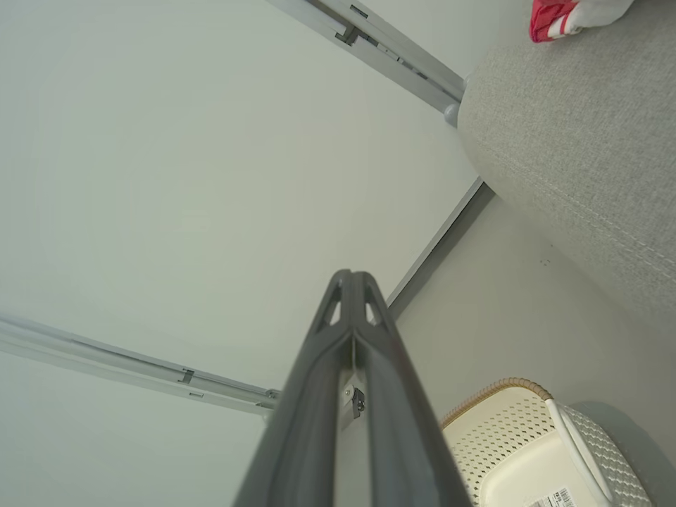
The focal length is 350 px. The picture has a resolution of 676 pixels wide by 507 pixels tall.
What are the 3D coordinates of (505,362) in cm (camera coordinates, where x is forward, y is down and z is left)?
(63.6, 20.3, -30.9)

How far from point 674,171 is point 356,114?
0.609 metres

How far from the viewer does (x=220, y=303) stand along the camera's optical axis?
0.935 m

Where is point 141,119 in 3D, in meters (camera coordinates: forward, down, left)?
(0.689, -0.271, 0.397)

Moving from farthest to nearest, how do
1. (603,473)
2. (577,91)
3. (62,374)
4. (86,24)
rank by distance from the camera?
(62,374) → (86,24) → (603,473) → (577,91)

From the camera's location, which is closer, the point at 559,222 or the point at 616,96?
the point at 616,96

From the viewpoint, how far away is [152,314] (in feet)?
3.070

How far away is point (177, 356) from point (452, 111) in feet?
3.225

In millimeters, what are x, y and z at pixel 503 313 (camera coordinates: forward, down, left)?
(681, 120, -327)

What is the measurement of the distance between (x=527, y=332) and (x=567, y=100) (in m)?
0.474

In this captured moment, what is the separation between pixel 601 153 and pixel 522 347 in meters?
0.483

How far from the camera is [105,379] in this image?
2.812 feet

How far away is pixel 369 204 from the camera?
0.818m

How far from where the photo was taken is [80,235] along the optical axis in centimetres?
80.2

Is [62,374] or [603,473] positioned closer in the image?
[603,473]

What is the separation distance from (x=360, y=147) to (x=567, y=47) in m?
0.504

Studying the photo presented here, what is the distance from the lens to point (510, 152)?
328 mm

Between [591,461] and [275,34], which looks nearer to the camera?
[591,461]

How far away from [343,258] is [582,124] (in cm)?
67.7

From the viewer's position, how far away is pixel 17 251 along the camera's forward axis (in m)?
0.810

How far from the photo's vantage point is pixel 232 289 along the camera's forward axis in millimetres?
914

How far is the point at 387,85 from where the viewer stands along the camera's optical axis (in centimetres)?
69.1

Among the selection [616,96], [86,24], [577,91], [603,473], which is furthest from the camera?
[86,24]
